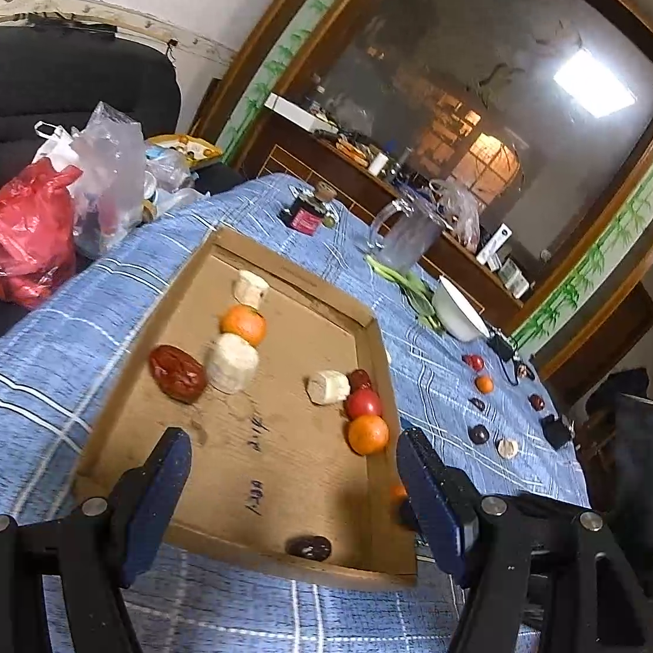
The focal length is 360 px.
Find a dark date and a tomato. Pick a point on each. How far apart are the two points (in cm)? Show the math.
Dark date: pixel (309, 547), depth ≈ 18.8 cm
Tomato: pixel (364, 404), depth ≈ 30.7 cm
Gap in the image plane ≈ 8.3 cm
Depth gap = 30.7 − 18.8 = 11.9 cm
Straight-line distance = √(gap in the image plane² + depth gap²) = √(8.3² + 11.9²) = 14.5 cm
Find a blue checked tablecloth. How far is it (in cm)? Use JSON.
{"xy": [73, 353], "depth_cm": 19.7}
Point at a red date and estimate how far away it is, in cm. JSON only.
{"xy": [177, 373], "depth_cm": 21.7}
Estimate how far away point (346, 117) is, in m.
1.27
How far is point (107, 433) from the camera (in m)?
0.17
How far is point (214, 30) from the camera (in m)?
1.14
